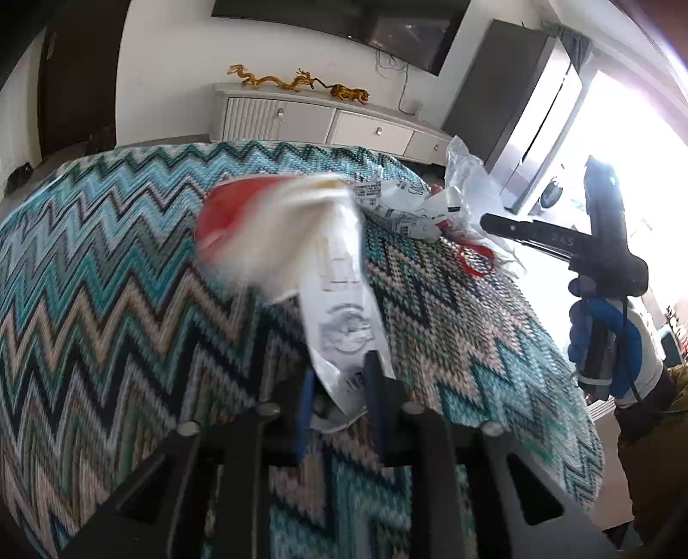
What's the depth to point column 263, row 398?
12.4 centimeters.
Determine the distance from point column 520, row 158 to point column 263, row 398.
248.5 centimeters.
Checking: how far is point column 463, row 346 from my camera right now?
18.8 centimeters.
